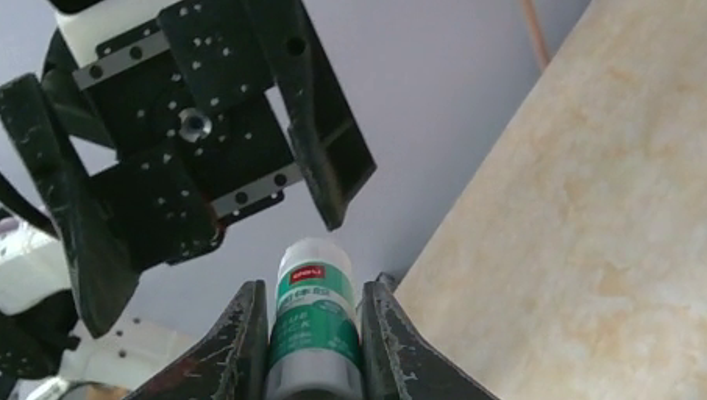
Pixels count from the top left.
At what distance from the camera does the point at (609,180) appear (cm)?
58.3 cm
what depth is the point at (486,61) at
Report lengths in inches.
32.8 in
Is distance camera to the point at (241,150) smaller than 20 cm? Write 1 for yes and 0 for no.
0
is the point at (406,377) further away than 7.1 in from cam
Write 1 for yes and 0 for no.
0
